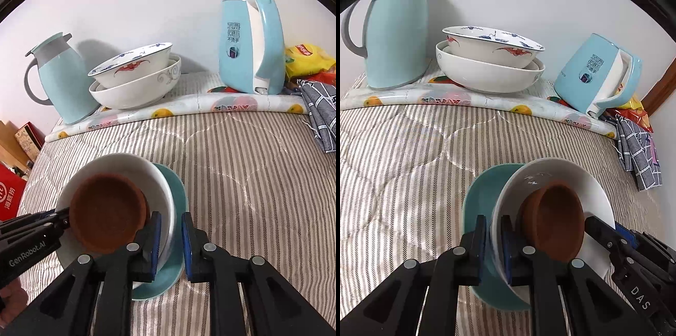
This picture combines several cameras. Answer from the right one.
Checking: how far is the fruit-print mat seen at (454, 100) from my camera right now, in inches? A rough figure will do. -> 8
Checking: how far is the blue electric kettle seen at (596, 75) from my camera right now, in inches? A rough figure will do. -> 10
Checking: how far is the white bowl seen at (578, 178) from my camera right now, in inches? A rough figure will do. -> 6
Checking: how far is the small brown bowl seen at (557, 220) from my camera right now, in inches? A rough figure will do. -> 5
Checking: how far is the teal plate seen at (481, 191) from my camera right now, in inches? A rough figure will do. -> 5
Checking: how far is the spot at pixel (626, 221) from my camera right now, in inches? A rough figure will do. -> 10
